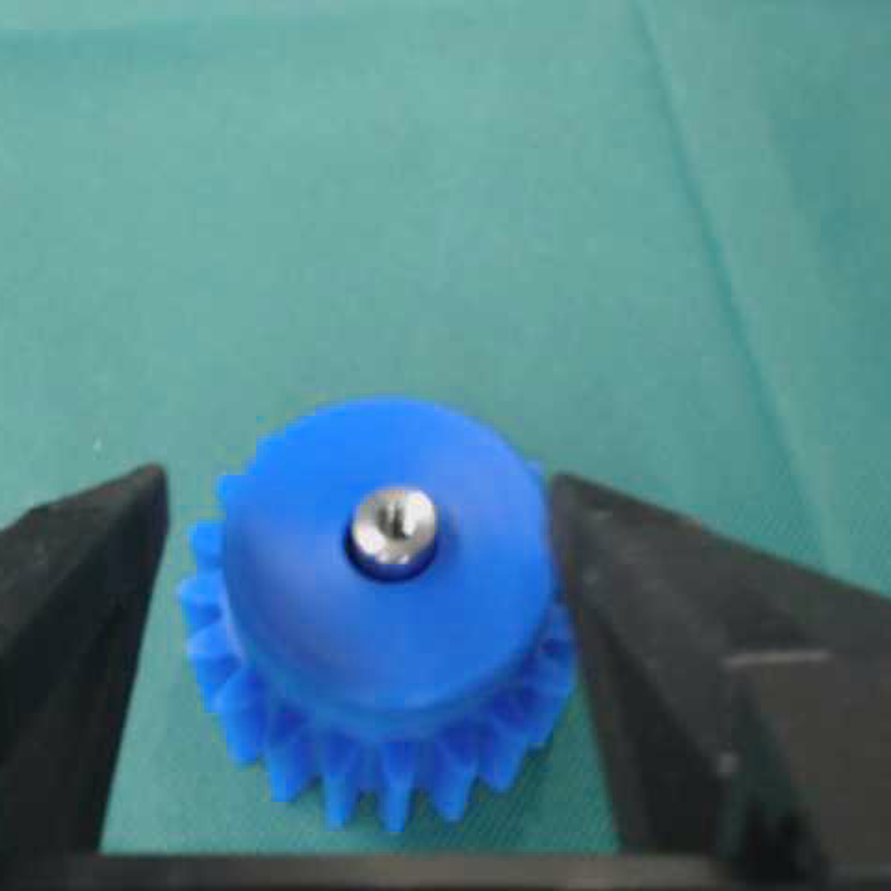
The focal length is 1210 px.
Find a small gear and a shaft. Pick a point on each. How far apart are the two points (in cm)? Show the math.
Small gear: at (375, 620), depth ≈ 16.9 cm
Shaft: at (390, 526), depth ≈ 17.0 cm
Difference in the image plane ≈ 1.3 cm
Depth difference = 17.0 − 16.9 = 0.1 cm
Distance = √(difference in the image plane² + depth difference²) = √(1.3² + 0.1²) = 1.3 cm
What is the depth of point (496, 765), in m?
0.188
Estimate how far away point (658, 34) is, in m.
0.288
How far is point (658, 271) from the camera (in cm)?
25.4
